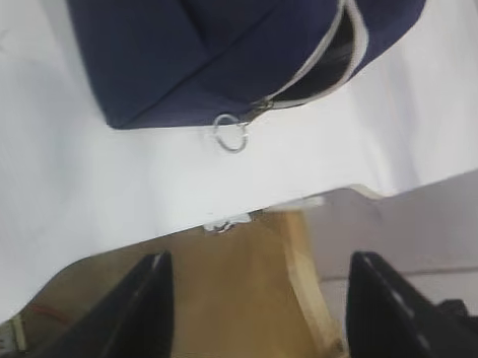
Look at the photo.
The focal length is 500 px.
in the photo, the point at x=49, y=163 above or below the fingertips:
above
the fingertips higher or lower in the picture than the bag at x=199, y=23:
lower
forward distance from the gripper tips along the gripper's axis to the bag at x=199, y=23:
8.5 inches
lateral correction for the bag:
left
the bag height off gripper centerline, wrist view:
up: 1.5 inches
